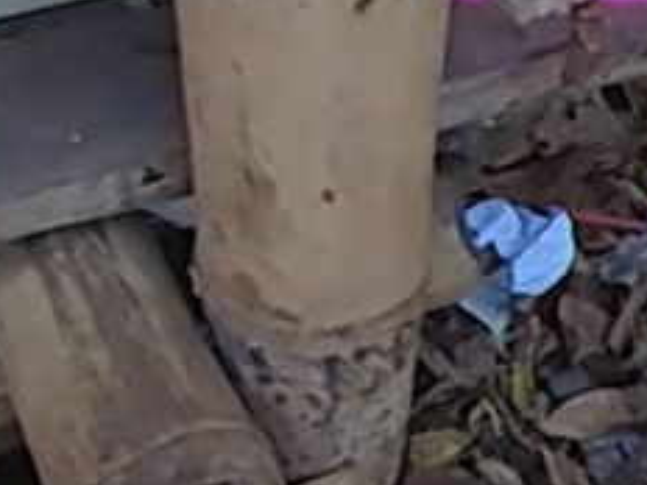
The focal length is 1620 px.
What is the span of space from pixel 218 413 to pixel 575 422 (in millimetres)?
682

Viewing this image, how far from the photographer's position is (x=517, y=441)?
1201mm

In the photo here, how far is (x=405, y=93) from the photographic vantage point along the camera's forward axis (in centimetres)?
51.2

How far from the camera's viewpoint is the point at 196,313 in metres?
0.625

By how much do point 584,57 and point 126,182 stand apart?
19.2 centimetres

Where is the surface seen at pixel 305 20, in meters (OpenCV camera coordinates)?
(-0.005, -0.064, 0.472)

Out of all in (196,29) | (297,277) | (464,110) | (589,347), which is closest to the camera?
(196,29)

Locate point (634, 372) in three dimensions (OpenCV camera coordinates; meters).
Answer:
(0.241, 0.101, 1.248)

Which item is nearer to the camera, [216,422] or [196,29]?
[196,29]

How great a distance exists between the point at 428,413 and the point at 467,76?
60.4 cm

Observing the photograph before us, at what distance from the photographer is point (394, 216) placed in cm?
55.0

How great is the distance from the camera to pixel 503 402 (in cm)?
122.7

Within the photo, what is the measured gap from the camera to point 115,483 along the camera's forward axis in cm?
55.6

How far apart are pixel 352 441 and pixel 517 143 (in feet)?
2.526

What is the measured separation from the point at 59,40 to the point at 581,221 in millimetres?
776

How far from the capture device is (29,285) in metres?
0.622

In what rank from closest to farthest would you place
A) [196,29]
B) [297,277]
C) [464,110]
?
[196,29]
[297,277]
[464,110]

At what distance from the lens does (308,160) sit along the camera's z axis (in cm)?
51.9

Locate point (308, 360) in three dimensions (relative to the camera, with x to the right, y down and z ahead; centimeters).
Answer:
(-0.5, 4.3, 59.9)

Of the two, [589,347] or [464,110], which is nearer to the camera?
[464,110]

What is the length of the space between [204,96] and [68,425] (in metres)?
0.136

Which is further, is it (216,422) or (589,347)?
(589,347)

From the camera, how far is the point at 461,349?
125.1 cm
